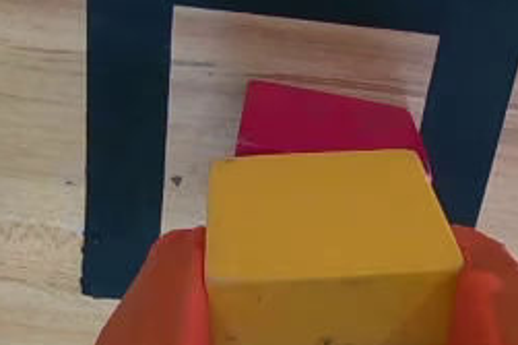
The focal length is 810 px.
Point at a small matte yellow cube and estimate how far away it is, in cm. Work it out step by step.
Pixel: (335, 261)
Opposite edges: (210, 307), (451, 299)
Span in the image = sqrt((451 - 210)^2 + (307 - 299)^2) = 241 px
Physical span ≈ 3.8 cm
Distance from the camera = focal length * physical span / span in the image = 810 * 3.8 / 241 = 12.8 cm
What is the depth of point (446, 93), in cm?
19.4
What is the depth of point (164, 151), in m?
0.203
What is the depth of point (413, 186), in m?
0.142
